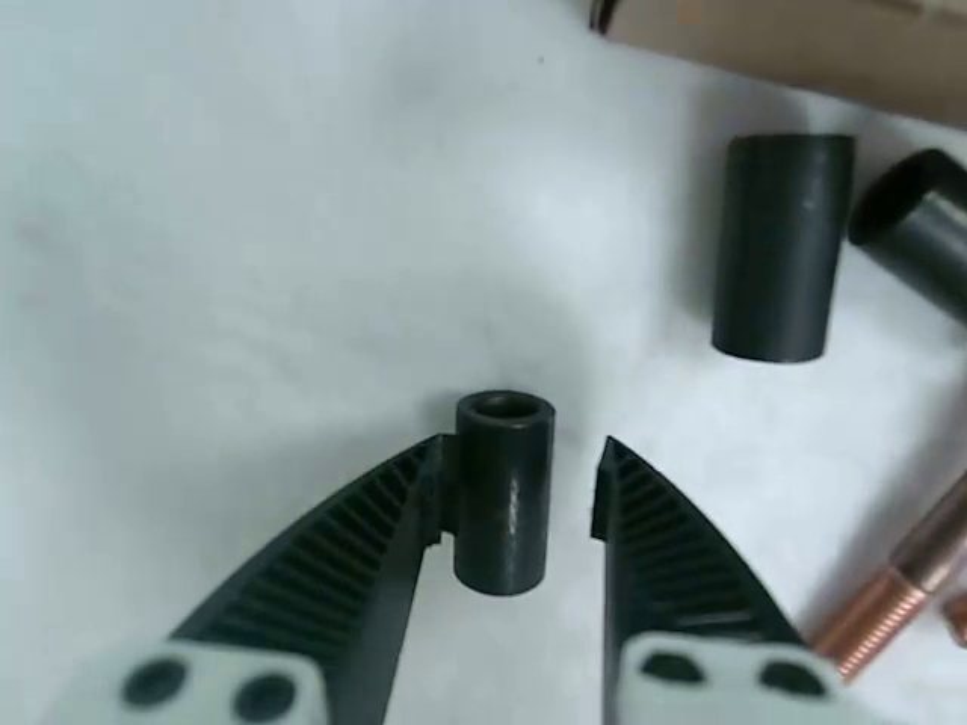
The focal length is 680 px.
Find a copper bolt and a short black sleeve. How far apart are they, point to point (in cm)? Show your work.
Copper bolt: pixel (890, 595), depth ≈ 12.4 cm
Short black sleeve: pixel (505, 493), depth ≈ 11.6 cm
Offset in the image plane ≈ 7.3 cm
Depth offset = 12.4 - 11.6 = 0.8 cm
Straight-line distance = √(offset in the image plane² + depth offset²) = √(7.3² + 0.8²) = 7.3 cm
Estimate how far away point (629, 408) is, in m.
0.128
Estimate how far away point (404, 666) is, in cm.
15.1
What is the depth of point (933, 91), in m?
0.088
